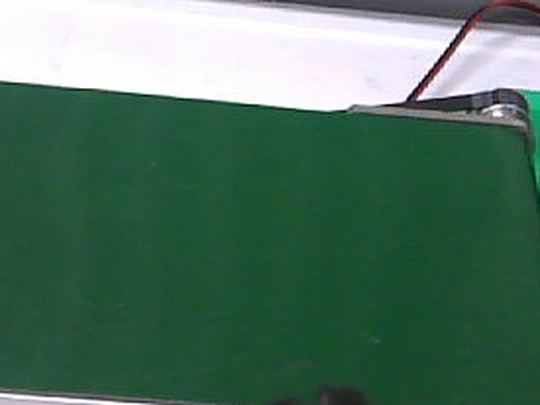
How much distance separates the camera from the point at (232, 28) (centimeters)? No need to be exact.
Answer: 55cm
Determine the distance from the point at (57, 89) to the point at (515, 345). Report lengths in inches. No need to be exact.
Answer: 8in
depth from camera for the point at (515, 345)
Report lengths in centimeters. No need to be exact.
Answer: 32cm
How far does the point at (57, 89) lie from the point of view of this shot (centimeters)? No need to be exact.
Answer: 39cm
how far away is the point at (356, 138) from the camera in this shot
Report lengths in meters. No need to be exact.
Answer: 0.39m
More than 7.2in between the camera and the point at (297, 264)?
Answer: yes
